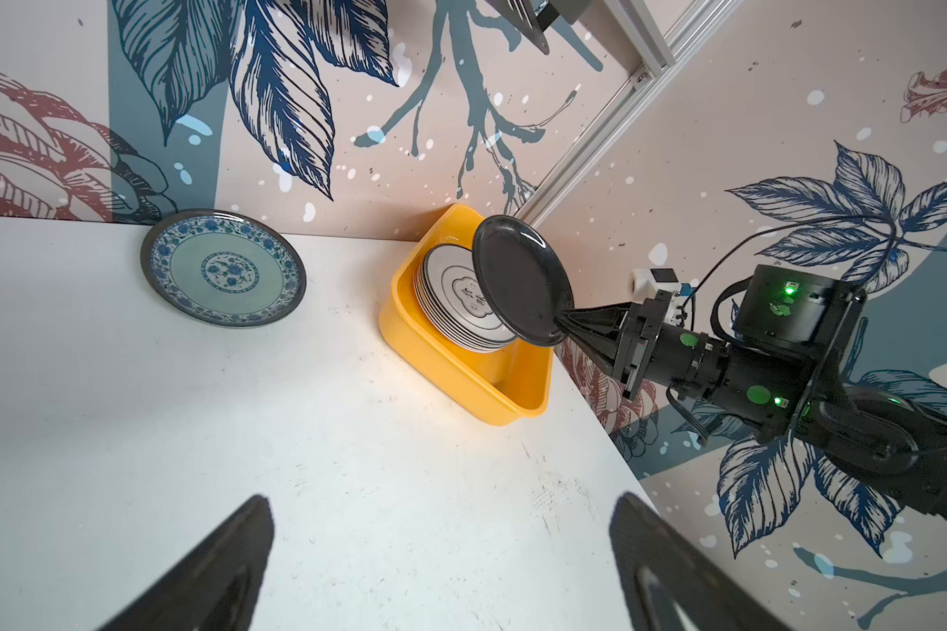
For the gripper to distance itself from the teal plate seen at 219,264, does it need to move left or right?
right
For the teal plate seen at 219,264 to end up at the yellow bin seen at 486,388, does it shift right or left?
right
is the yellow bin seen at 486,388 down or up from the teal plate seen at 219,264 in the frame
down
